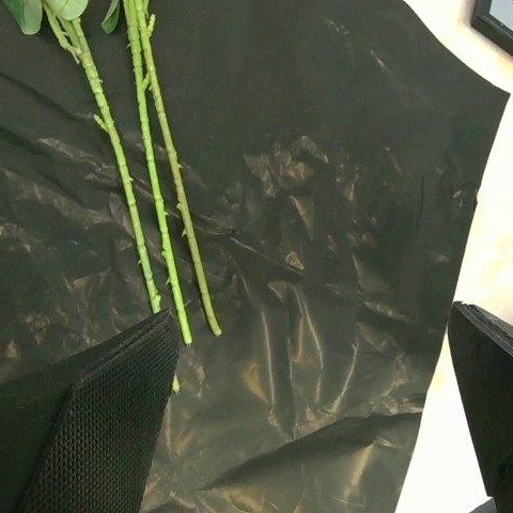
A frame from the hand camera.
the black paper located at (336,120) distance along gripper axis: 24.9 centimetres
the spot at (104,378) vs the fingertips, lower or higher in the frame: lower
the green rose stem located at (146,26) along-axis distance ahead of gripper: 23.4 centimetres
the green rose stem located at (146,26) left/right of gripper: left
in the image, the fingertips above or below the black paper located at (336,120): below
